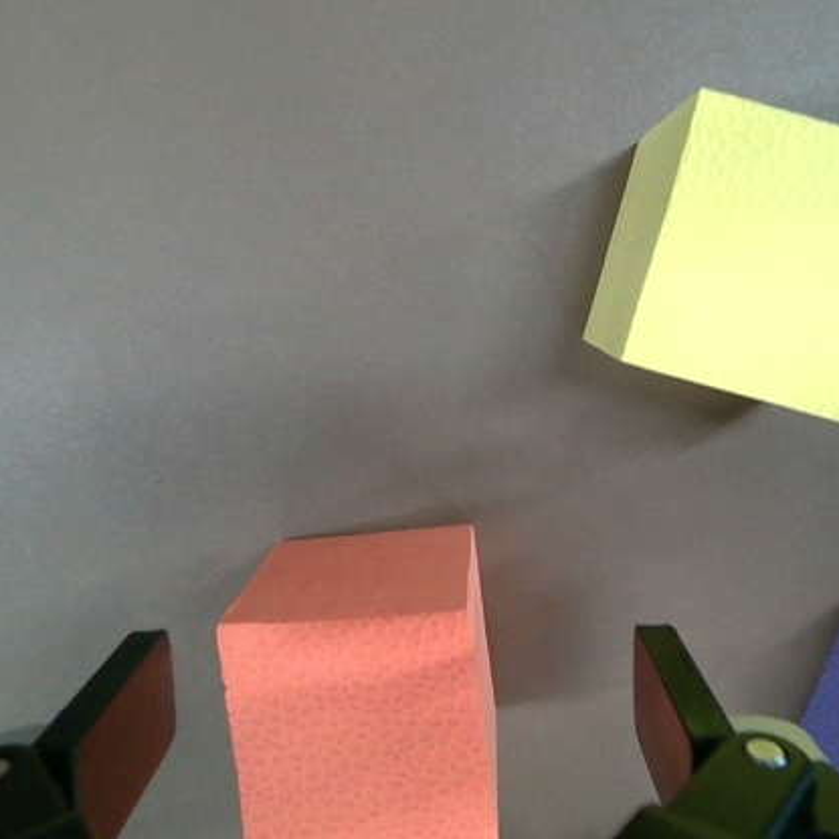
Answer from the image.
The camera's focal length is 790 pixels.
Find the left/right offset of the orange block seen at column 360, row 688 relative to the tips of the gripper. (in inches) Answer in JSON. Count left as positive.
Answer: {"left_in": 0.4}
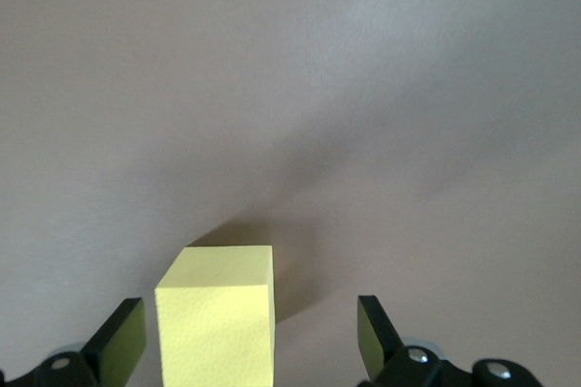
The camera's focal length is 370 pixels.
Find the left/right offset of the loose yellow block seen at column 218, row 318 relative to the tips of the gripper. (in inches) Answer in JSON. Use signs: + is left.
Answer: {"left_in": 0.8}
